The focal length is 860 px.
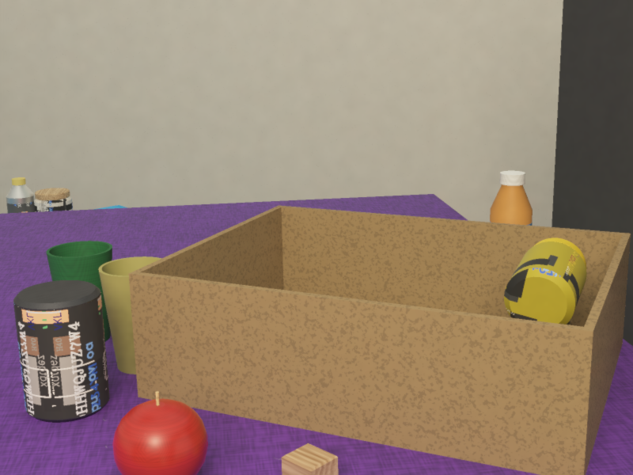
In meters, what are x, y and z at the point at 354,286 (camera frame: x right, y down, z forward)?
(0.044, 0.058, 1.015)

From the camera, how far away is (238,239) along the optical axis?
3.083 ft

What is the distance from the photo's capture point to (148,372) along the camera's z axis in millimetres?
792

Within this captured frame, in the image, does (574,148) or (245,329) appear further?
(574,148)

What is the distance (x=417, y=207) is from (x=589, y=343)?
95.0cm

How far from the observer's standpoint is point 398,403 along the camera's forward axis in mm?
692

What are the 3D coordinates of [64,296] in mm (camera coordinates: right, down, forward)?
(-218, 51, 746)

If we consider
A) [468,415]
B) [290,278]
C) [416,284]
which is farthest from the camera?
[290,278]

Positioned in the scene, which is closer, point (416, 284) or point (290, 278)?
point (416, 284)

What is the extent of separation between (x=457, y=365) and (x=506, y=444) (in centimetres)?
7.1

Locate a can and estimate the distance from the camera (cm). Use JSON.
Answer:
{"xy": [62, 350], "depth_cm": 73.7}

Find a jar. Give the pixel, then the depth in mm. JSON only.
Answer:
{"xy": [547, 283], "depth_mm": 746}

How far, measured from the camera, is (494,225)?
3.041ft

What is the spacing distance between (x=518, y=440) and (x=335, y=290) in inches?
15.81

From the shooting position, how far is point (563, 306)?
0.747m

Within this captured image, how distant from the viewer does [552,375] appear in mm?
634

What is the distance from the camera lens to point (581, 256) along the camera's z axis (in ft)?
2.680

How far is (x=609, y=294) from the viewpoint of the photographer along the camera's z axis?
713 millimetres

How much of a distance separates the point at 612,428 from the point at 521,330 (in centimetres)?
16.3
